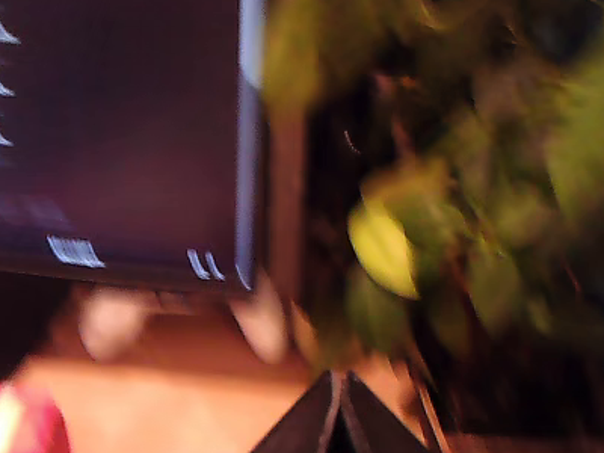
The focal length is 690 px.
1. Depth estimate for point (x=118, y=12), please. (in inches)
14.3 inches
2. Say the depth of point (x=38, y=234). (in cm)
42.0 centimetres
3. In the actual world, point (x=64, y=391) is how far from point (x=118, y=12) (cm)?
28.1 centimetres
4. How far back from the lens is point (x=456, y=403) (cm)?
46.8 centimetres
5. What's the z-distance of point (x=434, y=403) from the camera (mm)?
450 millimetres
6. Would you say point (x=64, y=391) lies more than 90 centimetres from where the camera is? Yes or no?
no
